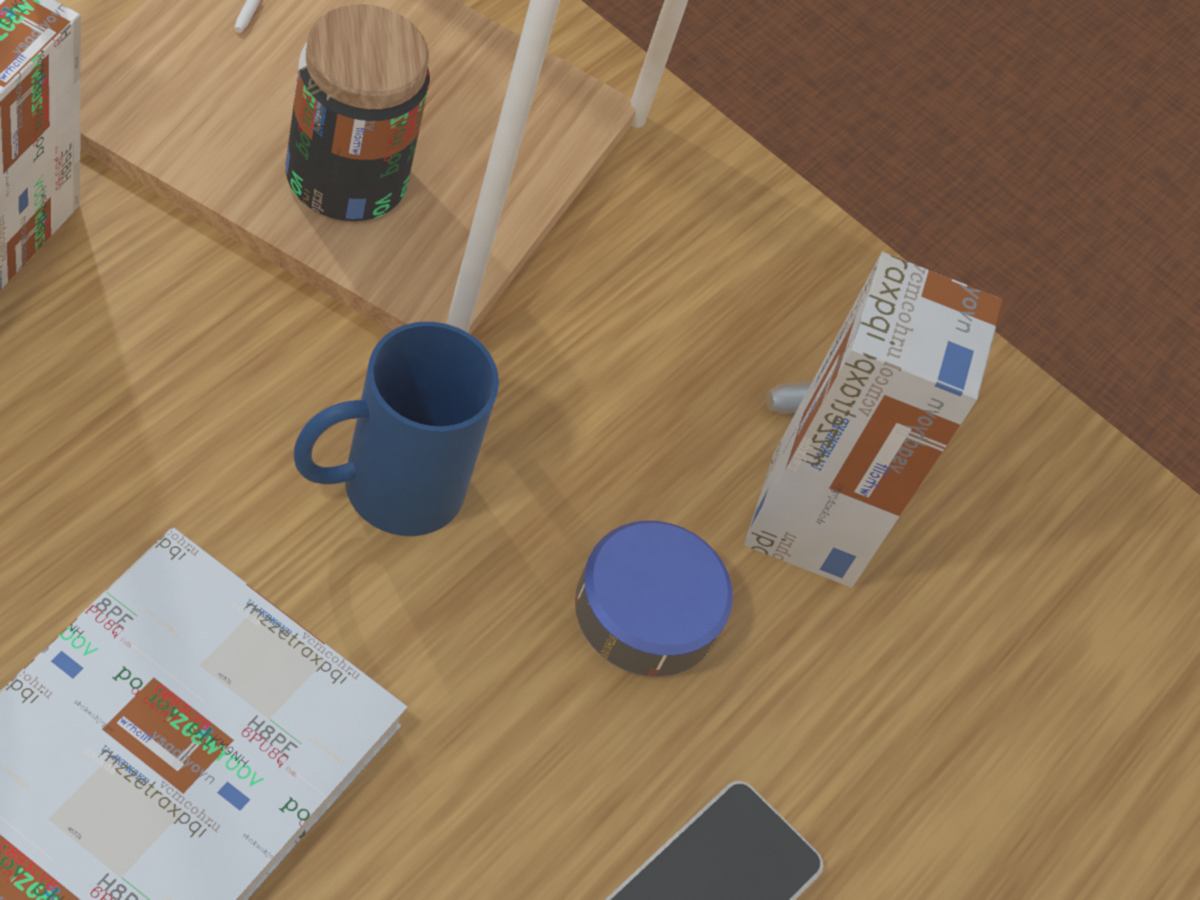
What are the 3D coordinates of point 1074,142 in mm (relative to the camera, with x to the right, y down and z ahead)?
(541, -351, 2349)

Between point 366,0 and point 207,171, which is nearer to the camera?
point 207,171

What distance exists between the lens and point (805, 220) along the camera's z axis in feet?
4.451

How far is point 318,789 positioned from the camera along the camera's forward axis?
1.049m

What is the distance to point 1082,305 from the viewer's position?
2.219 m

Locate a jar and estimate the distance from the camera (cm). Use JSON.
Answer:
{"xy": [357, 112], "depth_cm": 117.1}

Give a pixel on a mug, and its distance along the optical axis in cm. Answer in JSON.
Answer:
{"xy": [399, 452], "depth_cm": 109.6}

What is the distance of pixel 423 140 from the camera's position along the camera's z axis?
1.303m

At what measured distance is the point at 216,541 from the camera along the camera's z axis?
113.9cm

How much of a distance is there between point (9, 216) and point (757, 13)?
1.352m

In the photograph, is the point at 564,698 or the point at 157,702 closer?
the point at 157,702

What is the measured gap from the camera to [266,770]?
1.049m

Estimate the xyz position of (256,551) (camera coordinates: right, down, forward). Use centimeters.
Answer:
(-19.0, 5.6, 114.1)

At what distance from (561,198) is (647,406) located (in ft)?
0.498

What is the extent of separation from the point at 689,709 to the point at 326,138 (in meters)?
0.388

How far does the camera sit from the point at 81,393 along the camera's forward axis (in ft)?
3.841

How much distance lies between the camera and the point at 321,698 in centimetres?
107.6

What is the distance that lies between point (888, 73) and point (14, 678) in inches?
60.62

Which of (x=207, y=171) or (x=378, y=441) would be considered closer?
(x=378, y=441)
